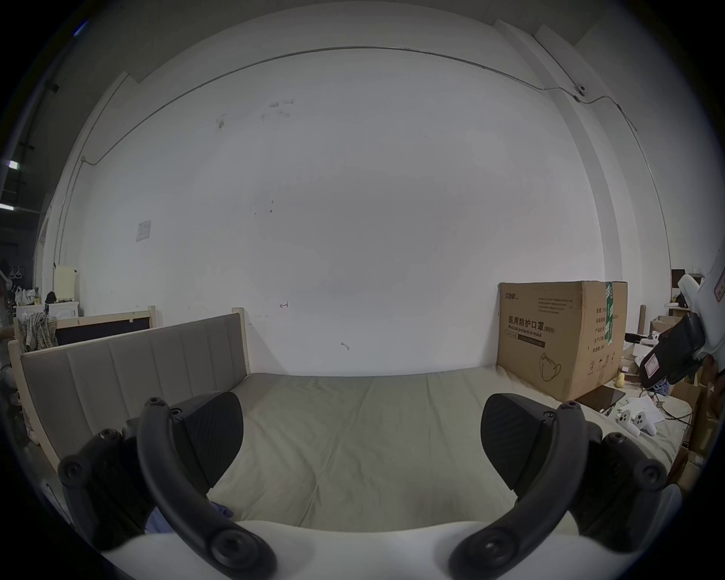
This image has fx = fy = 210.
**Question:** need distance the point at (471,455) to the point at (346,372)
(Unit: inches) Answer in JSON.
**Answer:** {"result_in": 31.7}

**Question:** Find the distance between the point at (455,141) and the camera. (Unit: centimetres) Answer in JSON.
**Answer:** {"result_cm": 110.6}

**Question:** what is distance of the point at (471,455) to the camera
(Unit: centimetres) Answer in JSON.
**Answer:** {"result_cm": 43.0}

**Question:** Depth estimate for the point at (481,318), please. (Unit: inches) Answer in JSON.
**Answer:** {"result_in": 44.4}

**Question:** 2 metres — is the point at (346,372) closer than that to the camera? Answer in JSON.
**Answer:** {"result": true}

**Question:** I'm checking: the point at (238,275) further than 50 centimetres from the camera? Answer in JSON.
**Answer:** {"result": true}

